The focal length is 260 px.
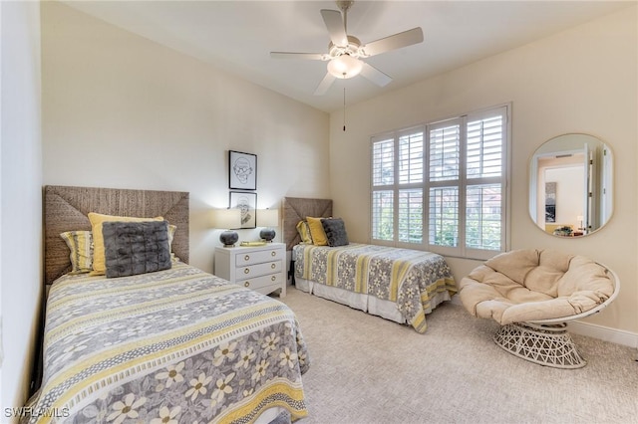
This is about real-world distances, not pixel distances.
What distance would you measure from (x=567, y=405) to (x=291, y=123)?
13.3 feet

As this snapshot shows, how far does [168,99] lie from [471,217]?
3.68 metres

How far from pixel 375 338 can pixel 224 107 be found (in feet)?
10.3

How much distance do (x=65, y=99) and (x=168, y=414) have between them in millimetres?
2636

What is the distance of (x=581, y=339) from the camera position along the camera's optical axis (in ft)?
7.55

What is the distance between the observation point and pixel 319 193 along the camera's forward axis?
4477 millimetres

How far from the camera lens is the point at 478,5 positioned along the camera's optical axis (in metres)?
2.12

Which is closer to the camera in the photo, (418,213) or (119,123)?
(119,123)

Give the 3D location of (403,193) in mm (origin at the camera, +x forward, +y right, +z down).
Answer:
(3662, 1201, -263)

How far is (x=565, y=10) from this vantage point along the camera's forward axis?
221cm

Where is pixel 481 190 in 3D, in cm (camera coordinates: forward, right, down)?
(298, 189, -25)

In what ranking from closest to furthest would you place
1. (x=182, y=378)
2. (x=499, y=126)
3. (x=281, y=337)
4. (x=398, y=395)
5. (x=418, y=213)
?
(x=182, y=378) < (x=281, y=337) < (x=398, y=395) < (x=499, y=126) < (x=418, y=213)

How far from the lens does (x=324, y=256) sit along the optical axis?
11.1ft

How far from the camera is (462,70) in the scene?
3.13 metres

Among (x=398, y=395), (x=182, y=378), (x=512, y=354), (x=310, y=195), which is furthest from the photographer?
(x=310, y=195)

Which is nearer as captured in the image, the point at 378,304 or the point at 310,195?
the point at 378,304

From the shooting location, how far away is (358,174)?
4.25m

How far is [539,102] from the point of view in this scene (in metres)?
2.63

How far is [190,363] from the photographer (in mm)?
1021

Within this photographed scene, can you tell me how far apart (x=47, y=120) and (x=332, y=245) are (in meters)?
3.08

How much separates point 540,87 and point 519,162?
0.77 metres

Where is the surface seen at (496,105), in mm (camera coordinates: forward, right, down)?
(2887, 2000, -1204)

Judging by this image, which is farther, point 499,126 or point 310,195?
point 310,195
